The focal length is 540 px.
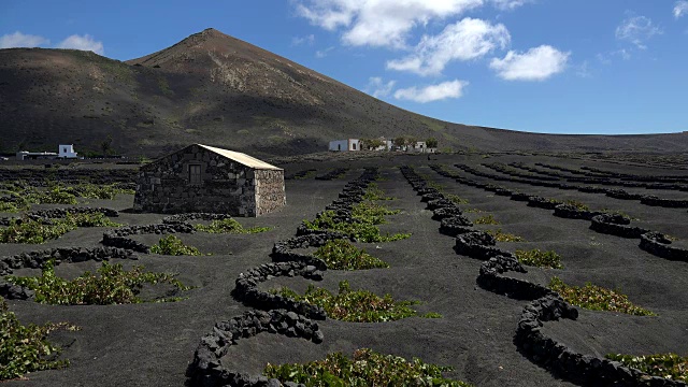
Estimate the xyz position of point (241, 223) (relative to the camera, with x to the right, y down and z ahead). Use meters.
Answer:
(-5.79, 1.67, 30.50)

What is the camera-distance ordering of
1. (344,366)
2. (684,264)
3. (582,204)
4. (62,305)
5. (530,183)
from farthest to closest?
(530,183) > (582,204) > (684,264) > (62,305) > (344,366)

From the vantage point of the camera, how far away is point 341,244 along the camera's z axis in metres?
22.3

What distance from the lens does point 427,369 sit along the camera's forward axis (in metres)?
10.1

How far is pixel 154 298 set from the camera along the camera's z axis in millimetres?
15422

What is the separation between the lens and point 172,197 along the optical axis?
33.8 metres

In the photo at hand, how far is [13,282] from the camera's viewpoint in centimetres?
1518

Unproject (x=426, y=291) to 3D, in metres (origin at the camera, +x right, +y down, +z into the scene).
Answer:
(2.53, 3.02, 16.62)

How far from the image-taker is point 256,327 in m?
11.5

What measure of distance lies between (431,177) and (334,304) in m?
56.9

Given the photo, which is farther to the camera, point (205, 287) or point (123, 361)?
point (205, 287)

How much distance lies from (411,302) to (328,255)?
5701 millimetres

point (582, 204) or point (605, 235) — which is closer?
point (605, 235)

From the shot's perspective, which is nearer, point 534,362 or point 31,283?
point 534,362

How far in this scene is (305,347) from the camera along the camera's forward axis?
11320 mm

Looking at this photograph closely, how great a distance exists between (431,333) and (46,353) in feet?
26.1

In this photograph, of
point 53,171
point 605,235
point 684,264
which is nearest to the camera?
point 684,264

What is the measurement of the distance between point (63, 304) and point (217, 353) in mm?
6422

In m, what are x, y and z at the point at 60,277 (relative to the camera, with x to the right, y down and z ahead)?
(-8.40, 2.50, 16.03)

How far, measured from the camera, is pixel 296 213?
36312 millimetres

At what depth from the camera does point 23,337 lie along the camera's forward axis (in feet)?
34.6

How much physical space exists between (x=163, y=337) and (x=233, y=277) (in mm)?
6054

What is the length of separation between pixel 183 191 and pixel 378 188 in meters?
26.2
